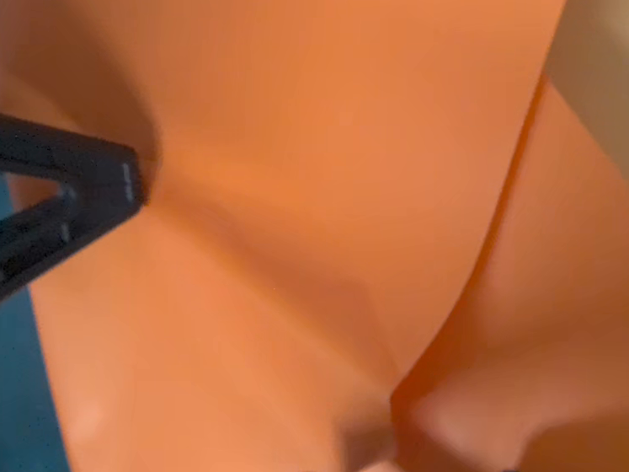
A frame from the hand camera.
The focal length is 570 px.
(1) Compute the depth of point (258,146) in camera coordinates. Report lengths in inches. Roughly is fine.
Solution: approx. 4 inches
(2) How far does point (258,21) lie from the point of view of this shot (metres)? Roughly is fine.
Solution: approx. 0.11 metres
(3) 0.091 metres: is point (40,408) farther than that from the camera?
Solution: yes
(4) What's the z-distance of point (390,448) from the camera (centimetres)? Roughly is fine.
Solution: approx. 12 centimetres
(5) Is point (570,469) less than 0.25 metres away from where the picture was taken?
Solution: yes
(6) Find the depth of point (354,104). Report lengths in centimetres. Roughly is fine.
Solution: approx. 10 centimetres
